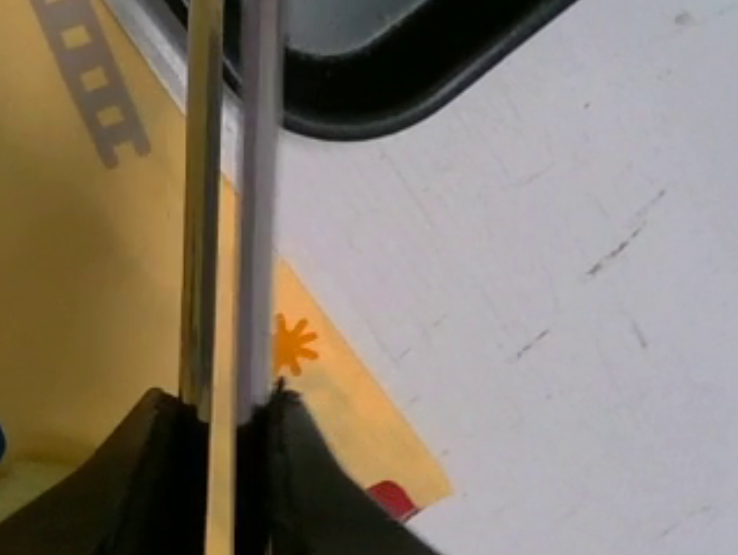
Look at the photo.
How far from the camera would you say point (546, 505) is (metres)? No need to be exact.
approximately 0.31 m
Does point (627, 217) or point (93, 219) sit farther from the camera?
point (627, 217)
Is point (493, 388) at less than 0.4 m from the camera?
yep
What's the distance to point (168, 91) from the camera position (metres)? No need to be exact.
approximately 0.22 m
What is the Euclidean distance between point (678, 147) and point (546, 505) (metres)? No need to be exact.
approximately 0.12 m
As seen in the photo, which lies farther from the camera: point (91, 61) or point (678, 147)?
point (678, 147)
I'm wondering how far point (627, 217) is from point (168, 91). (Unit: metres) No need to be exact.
approximately 0.14 m
